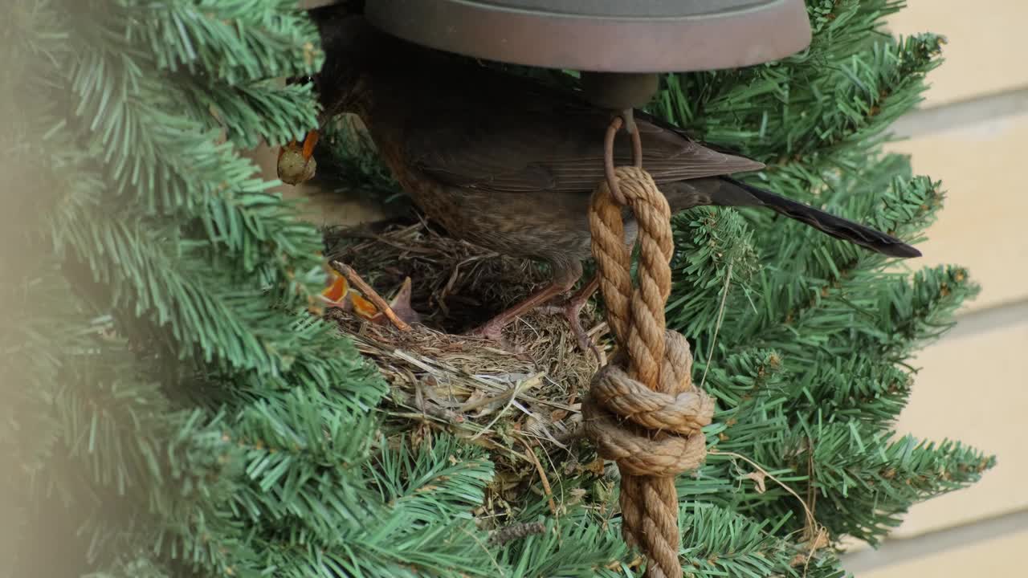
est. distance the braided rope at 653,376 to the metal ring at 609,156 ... 7 cm
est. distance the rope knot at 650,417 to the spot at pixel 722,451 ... 16 cm
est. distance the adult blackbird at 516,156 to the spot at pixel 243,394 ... 23 cm
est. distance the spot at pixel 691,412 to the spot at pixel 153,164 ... 19 cm
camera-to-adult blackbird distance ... 71 cm
